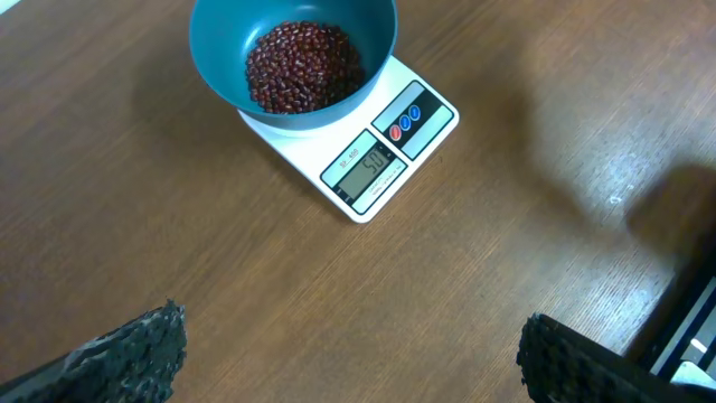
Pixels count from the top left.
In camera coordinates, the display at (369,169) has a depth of 348 mm.
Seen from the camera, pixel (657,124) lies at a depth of 376 mm.
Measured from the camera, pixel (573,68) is 394 mm away.
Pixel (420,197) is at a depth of 359 mm.
